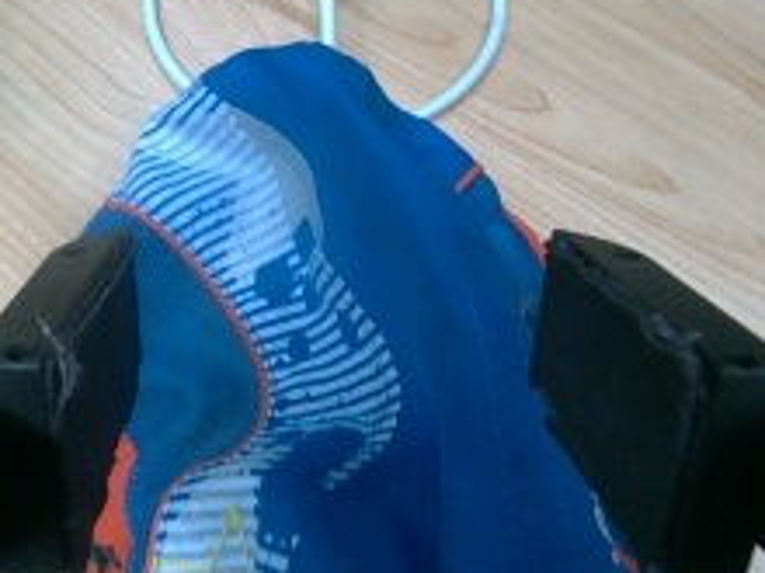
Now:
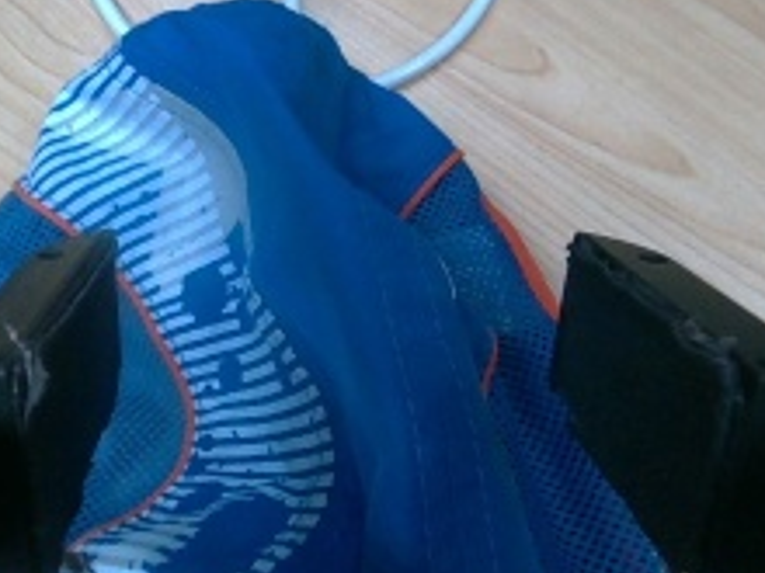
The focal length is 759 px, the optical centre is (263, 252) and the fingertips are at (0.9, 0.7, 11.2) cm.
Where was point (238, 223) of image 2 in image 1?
[304, 221]
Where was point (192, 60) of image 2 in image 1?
[267, 87]
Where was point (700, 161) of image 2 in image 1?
[682, 179]
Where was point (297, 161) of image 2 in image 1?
[359, 165]
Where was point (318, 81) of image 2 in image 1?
[368, 104]
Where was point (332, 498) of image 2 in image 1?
[397, 434]
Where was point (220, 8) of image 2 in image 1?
[283, 50]
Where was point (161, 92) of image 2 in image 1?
[240, 114]
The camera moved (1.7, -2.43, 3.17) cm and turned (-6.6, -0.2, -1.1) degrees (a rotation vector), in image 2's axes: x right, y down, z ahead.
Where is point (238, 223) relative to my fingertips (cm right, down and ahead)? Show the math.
Match in image 1: (304, 221)
Lens distortion: small
With the camera's turn undone = (304, 221) rotated by (6.6, 0.2, 1.1) degrees = (309, 133)
Parallax in y = 133 - 223 = -90 px
Pixels from centre = 133 - 252 = -119 px
Depth = (focal length * move down - pixels from centre * move ahead) / parallax = (759 * (-2.43) - (-119) * 3.17) / (-90) = (-1844.37 - (-377.23)) / (-90) = -1467.14 / (-90) = 16.3 cm
Right of the camera = (x - centre x) * depth / focal length = (238 - 263) * 16.3 / 759 = -0.5 cm
Down from the camera = (y - centre y) * depth / focal length = (223 - 252) * 16.3 / 759 = -0.6 cm
From the fingertips = (right, down, depth) - fingertips = (-0.5, -0.6, 16.3) - (0.9, 0.7, 11.2) = (-1.4, -1.3, 5.1) cm
Between the fingers? no
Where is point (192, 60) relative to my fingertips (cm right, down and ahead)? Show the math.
Match in image 1: (267, 87)
Lens distortion: small
With the camera's turn undone = (267, 87) rotated by (6.6, 0.2, 1.1) degrees = (274, -7)
Parallax in x = 274 - 192 = 82 px
Pixels from centre = 274 - 263 = 11 px
Depth = (focal length * move right - pixels from centre * move ahead) / parallax = (759 * 1.7 - 11 * 3.17) / 82 = (1290.3 - 34.87) / 82 = 1255.43 / 82 = 15.3 cm
Right of the camera = (x - centre x) * depth / focal length = (192 - 263) * 15.3 / 759 = -1.4 cm
Down from the camera = (y - centre y) * depth / focal length = (60 - 252) * 15.3 / 759 = -3.9 cm
From the fingertips = (right, down, depth) - fingertips = (-1.4, -3.9, 15.3) - (0.9, 0.7, 11.2) = (-2.3, -4.6, 4.1) cm
Between the fingers? no
